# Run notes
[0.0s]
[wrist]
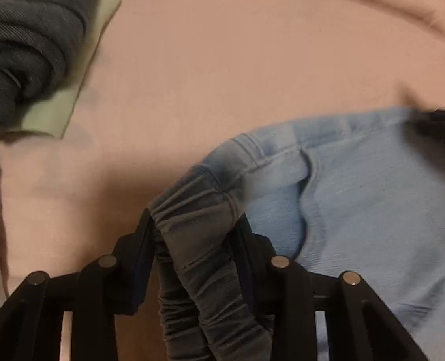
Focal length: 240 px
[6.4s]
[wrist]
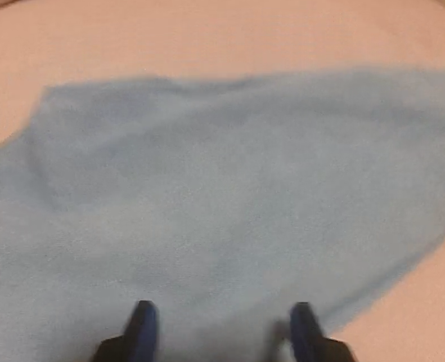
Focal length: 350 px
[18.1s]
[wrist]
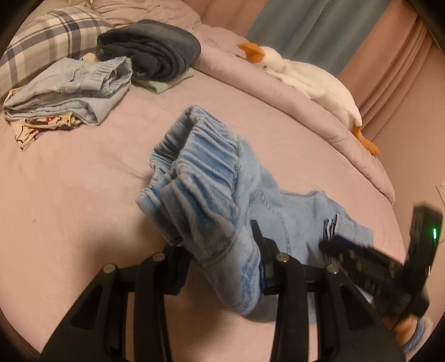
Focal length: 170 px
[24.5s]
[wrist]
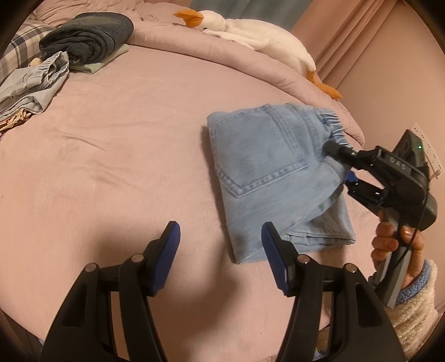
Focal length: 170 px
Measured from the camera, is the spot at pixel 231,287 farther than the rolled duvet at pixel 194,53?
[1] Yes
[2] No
2
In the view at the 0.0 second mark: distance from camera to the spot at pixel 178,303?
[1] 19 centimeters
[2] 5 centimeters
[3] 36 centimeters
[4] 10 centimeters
4
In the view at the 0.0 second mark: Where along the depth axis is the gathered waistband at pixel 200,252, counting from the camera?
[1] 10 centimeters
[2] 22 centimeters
1
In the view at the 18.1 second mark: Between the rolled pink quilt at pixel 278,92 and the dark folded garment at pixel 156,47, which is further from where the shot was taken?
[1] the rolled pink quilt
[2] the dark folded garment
1
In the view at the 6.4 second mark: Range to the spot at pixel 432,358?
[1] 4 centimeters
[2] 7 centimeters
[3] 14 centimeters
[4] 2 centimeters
3
